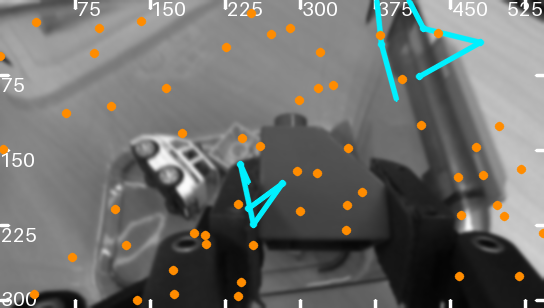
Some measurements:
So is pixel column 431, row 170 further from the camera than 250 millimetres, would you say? no
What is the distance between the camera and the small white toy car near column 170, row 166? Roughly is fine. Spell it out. two hundred thirty-two millimetres
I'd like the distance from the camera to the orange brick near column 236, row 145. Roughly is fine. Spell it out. two hundred fifty-seven millimetres
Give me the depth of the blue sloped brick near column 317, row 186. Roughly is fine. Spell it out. ninety-four millimetres
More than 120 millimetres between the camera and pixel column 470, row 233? no
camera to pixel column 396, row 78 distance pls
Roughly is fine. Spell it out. one hundred seventy-five millimetres
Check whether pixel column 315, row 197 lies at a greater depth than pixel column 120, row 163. no
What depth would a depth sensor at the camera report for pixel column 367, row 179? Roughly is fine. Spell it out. ninety-four millimetres
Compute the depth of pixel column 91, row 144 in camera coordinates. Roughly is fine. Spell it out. three hundred three millimetres
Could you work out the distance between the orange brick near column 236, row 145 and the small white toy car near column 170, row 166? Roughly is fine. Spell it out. fifty millimetres
